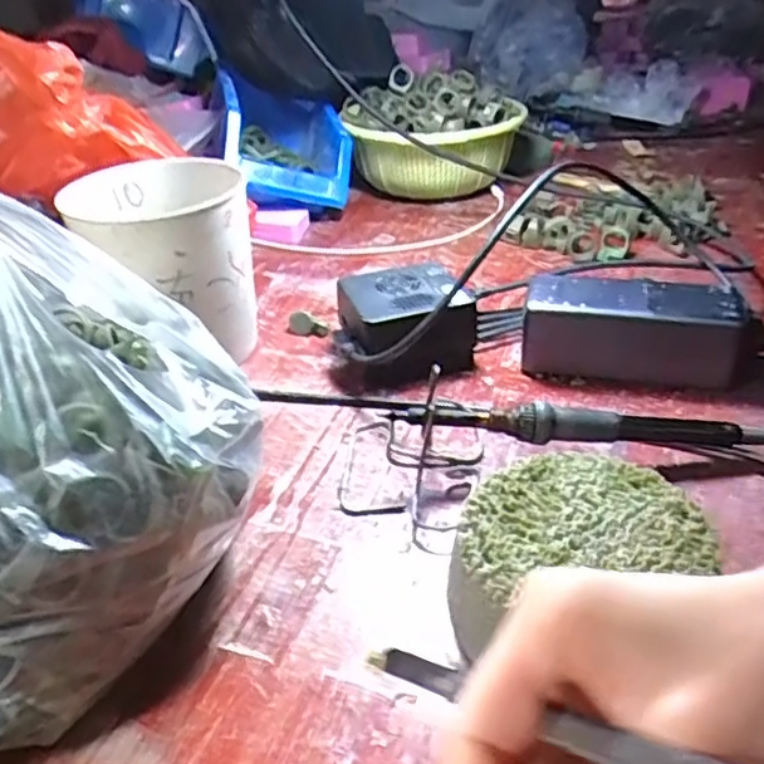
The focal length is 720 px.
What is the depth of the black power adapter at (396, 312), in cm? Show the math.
Opposite edges: (339, 321), (476, 321)
Actual size ≈ 9.4 cm
Apparent size = 476 - 339 = 137 px
Depth = focal length · actual size / apparent size = 720 · 9.4 / 137 = 49.4 cm
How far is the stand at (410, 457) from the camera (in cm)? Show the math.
Opposite edges: (439, 365), (380, 515)
Actual size ≈ 8.5 cm
Apparent size = √((439 - 380)² + (515 - 365)²) = 161 px
Depth = focal length · actual size / apparent size = 720 · 8.5 / 161 = 38.0 cm
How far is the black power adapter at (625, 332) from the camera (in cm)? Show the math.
Opposite edges: (523, 322), (755, 342)
Actual size ≈ 14.9 cm
Apparent size = √((755 - 523)² + (342 - 322)²) = 233 px
Depth = focal length · actual size / apparent size = 720 · 14.9 / 233 = 46.0 cm
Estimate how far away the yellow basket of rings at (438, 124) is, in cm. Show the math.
Opposite edges: (340, 118), (527, 118)
Actual size ≈ 19.6 cm
Apparent size = 527 - 340 = 187 px
Depth = focal length · actual size / apparent size = 720 · 19.6 / 187 = 75.5 cm
